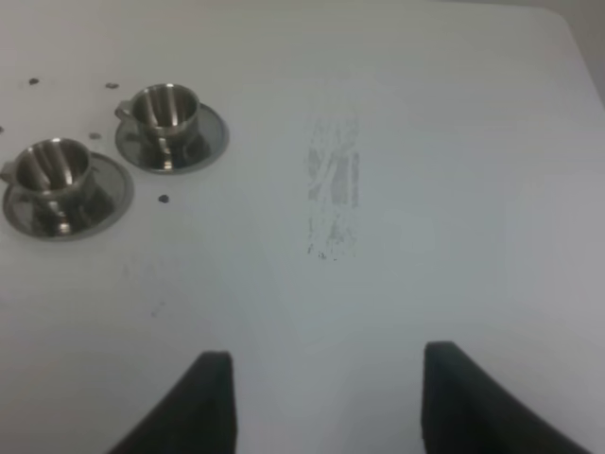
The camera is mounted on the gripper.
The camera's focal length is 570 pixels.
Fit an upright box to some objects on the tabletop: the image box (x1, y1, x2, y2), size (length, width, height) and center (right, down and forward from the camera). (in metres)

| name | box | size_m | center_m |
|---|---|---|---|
| metal saucer | [115, 103, 229, 174] | [0.093, 0.059, 0.017] | [-0.110, -0.071, 0.496] |

